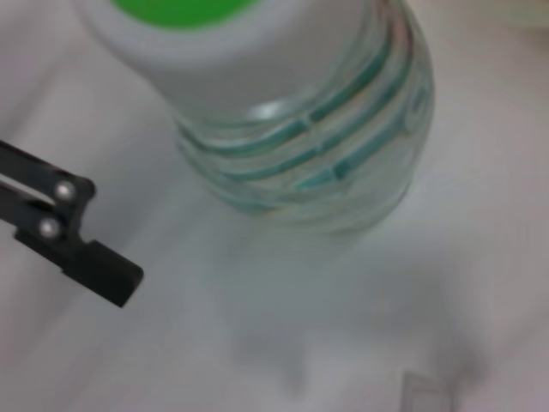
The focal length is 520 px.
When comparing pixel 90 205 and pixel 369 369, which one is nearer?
pixel 369 369

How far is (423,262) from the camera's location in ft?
0.707

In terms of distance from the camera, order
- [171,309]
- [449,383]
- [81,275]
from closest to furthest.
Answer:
[81,275] → [449,383] → [171,309]

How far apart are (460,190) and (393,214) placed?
0.093 feet

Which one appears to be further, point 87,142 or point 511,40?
point 87,142

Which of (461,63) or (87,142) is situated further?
(87,142)

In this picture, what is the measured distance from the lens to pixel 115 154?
248 mm

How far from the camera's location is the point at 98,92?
25.2 centimetres

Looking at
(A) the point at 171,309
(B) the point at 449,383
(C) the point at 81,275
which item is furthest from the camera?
(A) the point at 171,309

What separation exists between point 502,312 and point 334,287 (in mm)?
67

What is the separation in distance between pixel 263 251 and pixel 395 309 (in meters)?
0.061

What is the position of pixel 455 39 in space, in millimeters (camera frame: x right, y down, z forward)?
(74, -70, 220)

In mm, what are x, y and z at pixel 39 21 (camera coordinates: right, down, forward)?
(-120, -92, 261)

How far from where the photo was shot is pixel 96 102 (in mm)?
252

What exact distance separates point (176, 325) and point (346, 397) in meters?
0.081

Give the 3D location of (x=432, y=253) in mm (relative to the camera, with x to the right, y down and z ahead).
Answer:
(63, 19, 215)

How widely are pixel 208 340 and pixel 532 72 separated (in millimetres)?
177

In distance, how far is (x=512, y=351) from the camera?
20.6 centimetres

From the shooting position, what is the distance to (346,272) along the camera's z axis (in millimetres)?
221

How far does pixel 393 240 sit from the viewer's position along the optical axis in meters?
0.218

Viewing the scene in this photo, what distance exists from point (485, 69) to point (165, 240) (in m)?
0.157

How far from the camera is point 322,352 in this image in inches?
8.69

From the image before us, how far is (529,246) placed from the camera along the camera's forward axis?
0.208 m
